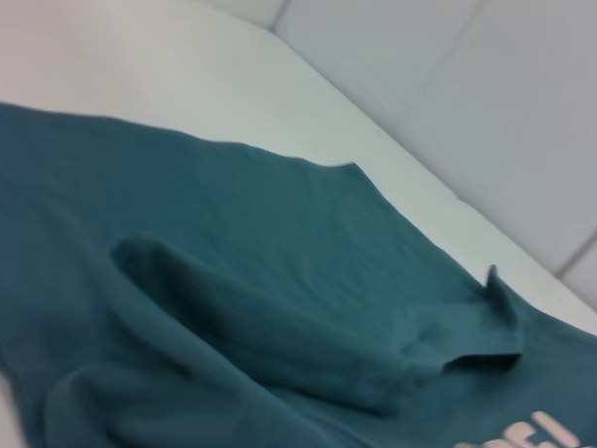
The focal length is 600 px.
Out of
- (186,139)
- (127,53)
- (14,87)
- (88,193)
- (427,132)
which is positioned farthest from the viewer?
(427,132)

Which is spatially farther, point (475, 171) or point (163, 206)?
point (475, 171)

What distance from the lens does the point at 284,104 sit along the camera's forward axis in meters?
0.853

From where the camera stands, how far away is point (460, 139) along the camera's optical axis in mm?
995

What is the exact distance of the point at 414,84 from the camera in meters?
1.058

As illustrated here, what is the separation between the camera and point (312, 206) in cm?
58.2

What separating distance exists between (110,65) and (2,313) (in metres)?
0.394

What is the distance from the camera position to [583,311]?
0.814 meters

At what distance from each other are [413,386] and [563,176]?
603 mm

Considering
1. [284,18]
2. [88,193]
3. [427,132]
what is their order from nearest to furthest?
[88,193], [427,132], [284,18]

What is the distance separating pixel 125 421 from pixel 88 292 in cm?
7.8

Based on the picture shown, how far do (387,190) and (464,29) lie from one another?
1.268 feet

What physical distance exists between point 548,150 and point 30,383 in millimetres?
822

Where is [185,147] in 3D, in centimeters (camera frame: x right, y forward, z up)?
(-10.2, 53.9, 6.9)

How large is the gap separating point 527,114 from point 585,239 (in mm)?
206

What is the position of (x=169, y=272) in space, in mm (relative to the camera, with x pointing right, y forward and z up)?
(-73, 339, -28)

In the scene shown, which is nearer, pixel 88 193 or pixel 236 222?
pixel 88 193

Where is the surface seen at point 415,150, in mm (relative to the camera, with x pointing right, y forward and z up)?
(204, 1049, 128)

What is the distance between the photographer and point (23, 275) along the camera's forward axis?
297 mm

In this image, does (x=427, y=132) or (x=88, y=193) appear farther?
(x=427, y=132)

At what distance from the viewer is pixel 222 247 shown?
1.407 feet

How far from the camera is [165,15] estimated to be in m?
0.903

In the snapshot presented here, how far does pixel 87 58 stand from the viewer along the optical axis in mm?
589
